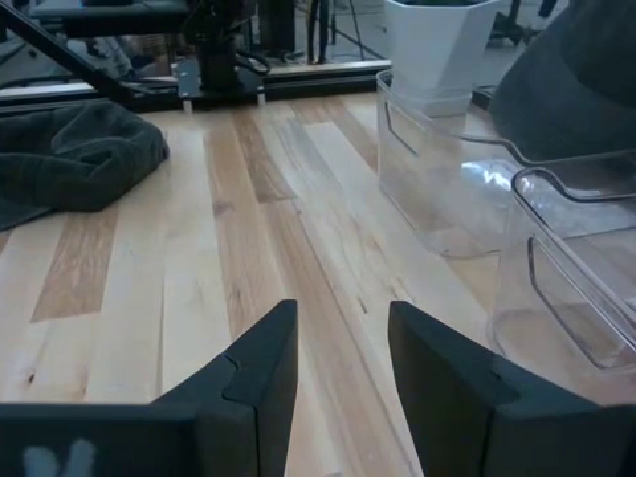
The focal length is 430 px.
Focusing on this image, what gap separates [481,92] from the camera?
0.606 meters

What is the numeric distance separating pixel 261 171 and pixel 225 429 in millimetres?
441

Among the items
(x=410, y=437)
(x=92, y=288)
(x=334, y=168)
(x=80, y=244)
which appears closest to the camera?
(x=410, y=437)

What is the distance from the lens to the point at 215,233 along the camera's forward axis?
0.376 meters

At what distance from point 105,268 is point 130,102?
36.1 cm

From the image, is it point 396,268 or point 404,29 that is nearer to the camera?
point 396,268

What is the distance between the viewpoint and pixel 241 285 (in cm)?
32.2

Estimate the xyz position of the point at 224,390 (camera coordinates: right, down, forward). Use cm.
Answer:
(-1.3, 2.2, 6.1)

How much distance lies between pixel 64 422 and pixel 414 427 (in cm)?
7.2

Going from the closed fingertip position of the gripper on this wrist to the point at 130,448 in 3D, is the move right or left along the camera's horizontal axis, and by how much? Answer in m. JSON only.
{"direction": "left", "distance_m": 0.023}

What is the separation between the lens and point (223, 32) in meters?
0.582

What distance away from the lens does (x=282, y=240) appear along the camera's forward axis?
368mm

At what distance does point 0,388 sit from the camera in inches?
9.65

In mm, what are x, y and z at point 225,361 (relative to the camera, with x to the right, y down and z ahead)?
(-15, 21, 72)

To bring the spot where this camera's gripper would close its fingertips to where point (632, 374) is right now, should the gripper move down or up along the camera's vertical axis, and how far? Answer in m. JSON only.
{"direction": "down", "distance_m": 0.033}

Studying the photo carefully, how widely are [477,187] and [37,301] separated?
0.338 metres

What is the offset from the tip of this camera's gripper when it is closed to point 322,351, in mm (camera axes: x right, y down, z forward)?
(-4, 53, 164)

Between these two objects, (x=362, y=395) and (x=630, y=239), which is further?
(x=630, y=239)

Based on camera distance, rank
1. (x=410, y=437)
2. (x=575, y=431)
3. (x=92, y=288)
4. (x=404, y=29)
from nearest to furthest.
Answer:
(x=575, y=431) → (x=410, y=437) → (x=92, y=288) → (x=404, y=29)

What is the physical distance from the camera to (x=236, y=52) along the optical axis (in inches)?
24.48

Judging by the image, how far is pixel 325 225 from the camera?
0.388m

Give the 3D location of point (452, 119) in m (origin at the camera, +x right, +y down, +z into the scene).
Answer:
(0.184, -0.162, 0.594)

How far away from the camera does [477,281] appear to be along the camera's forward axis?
0.328 meters

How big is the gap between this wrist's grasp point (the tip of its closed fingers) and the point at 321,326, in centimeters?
18.5

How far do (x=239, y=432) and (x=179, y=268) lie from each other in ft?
1.005

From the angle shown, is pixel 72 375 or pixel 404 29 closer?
pixel 72 375

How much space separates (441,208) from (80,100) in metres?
0.544
